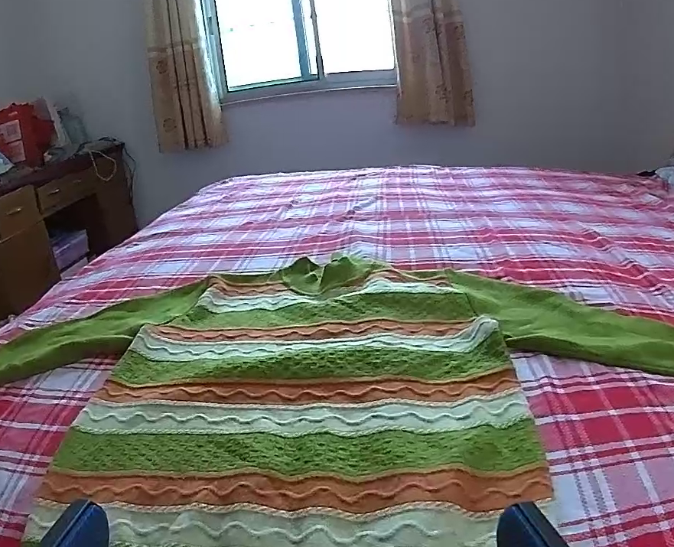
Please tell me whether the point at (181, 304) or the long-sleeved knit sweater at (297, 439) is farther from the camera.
The point at (181, 304)
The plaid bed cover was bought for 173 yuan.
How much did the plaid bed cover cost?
The plaid bed cover cost 173 yuan.
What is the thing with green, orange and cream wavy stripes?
A knit sweater
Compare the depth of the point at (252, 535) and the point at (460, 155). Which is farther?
The point at (460, 155)
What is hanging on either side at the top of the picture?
Those are tan patterned curtains.
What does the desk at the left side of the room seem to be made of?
It seems to be made of wood.
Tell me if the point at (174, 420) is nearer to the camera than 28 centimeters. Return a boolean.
False
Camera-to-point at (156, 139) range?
243.6 centimeters
